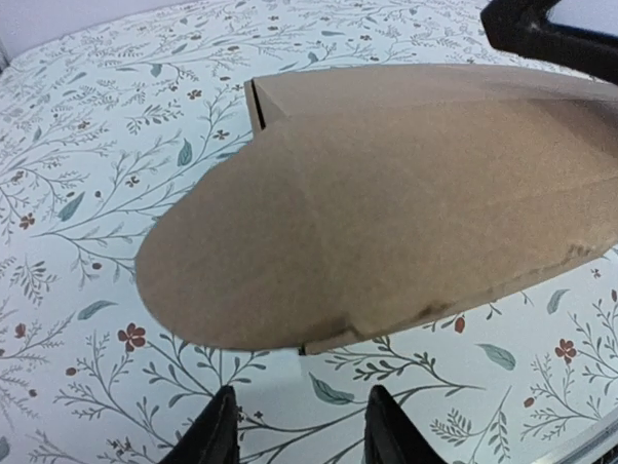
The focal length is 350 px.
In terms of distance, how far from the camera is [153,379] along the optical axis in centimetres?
17.9

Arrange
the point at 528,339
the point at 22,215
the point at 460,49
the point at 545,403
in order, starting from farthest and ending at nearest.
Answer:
the point at 460,49, the point at 22,215, the point at 528,339, the point at 545,403

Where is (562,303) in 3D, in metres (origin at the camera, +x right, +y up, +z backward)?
(0.184, -0.053, -0.206)

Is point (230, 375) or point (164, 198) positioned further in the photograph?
point (164, 198)

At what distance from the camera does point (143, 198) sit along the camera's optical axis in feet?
0.832

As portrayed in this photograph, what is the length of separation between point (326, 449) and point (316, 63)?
367 millimetres

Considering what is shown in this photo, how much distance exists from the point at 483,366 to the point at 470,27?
0.520 m

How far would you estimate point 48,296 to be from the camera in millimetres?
203

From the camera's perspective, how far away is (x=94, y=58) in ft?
1.315

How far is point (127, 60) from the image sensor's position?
0.386m

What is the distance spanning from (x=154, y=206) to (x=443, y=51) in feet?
1.299

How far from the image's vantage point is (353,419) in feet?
0.562

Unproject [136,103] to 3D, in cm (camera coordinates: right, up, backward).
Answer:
(-18.5, 13.8, -32.7)

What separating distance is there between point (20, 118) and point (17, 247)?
0.753ft

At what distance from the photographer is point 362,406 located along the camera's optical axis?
0.575 ft

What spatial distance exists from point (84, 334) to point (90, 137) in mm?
210

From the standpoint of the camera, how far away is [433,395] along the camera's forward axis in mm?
177

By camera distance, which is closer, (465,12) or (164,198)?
(164,198)

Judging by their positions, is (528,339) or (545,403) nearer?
(545,403)

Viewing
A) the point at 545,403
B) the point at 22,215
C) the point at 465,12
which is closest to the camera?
the point at 545,403

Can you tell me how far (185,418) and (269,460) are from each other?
2.04 inches

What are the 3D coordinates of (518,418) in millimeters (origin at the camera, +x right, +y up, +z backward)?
(127, -113, -165)

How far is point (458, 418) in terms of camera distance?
16.9cm
